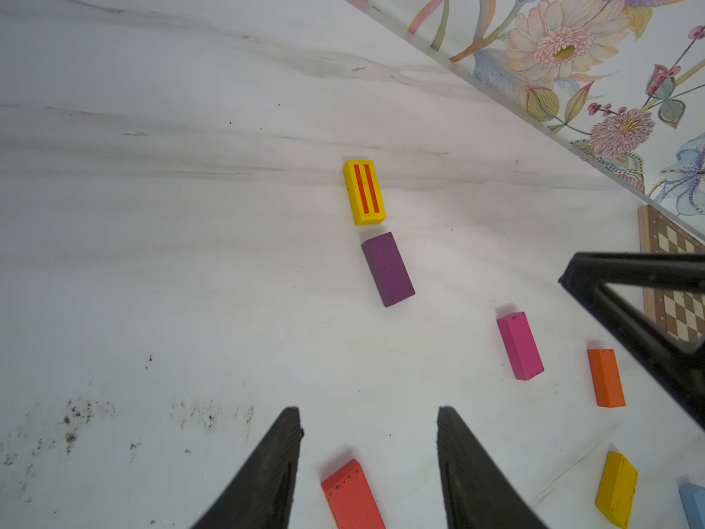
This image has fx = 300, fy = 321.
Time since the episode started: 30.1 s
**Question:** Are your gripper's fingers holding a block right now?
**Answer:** No, they aren't holding one.

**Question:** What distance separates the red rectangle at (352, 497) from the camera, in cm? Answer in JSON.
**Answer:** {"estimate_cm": 21.1}

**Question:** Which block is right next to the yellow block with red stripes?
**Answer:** The purple block

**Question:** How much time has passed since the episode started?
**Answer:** 30.1 s have passed since the episode started.

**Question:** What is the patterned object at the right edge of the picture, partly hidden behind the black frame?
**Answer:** It looks like a wooden checkered board, such as a chessboard.

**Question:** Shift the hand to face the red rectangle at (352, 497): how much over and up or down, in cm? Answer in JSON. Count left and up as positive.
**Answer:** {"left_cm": 1.2, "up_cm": -15.0}

